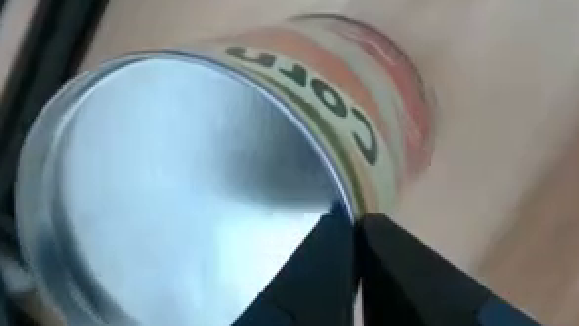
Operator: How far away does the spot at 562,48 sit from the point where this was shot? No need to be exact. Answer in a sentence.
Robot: Its depth is about 10 inches.
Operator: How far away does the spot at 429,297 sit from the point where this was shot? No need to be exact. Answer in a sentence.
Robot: Its depth is about 3 inches.
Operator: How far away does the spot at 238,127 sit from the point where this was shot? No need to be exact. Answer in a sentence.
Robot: Its depth is about 5 inches.
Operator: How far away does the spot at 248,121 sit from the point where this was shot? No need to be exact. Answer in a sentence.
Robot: Its depth is about 5 inches.
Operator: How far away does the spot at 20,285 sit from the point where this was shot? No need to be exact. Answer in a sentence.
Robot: Its depth is about 13 inches.
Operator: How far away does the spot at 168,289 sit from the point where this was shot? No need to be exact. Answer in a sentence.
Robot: Its depth is about 6 inches.
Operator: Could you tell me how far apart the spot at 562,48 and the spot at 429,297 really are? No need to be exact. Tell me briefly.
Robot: Around 8 inches, point to point.
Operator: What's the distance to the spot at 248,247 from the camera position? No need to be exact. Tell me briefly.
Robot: 5 inches, roughly.
